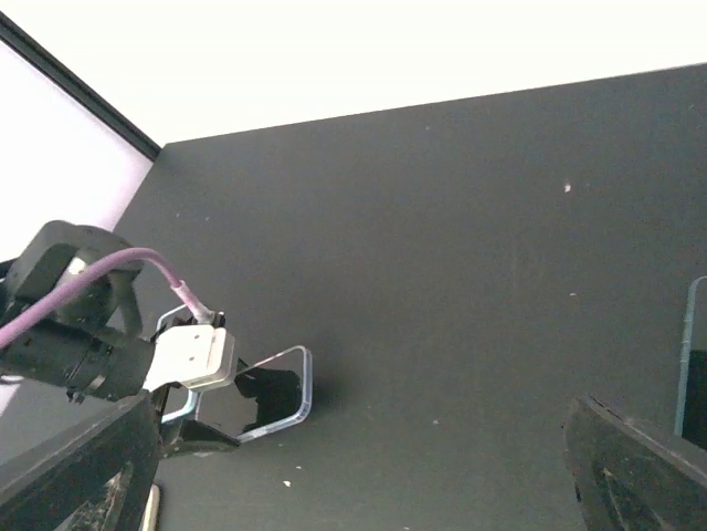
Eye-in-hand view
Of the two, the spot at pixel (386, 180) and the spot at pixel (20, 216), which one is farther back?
The spot at pixel (20, 216)
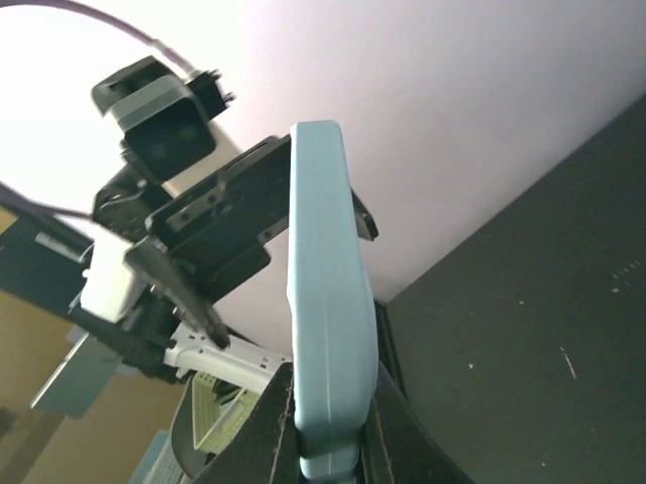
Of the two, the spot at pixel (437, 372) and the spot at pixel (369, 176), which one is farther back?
The spot at pixel (369, 176)
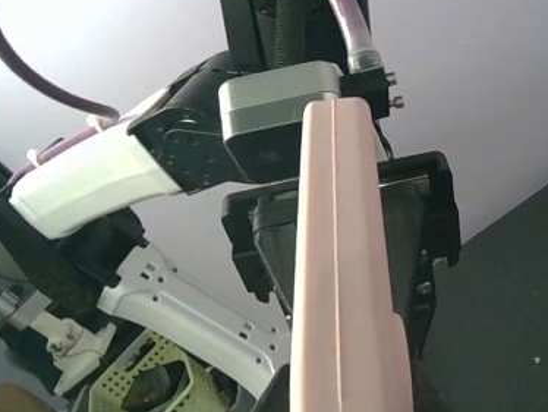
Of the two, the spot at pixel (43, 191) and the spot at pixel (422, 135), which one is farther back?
The spot at pixel (422, 135)
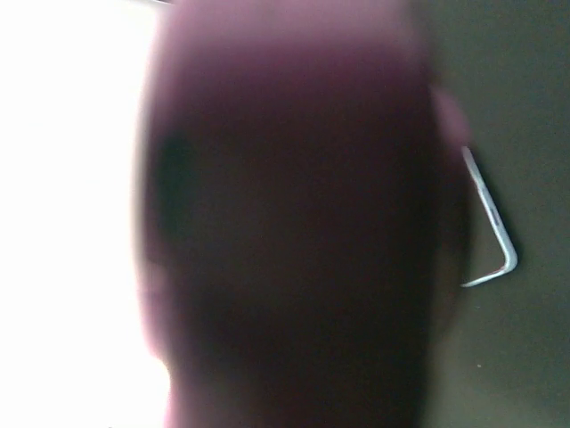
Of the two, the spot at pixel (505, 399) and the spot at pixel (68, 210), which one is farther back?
The spot at pixel (68, 210)
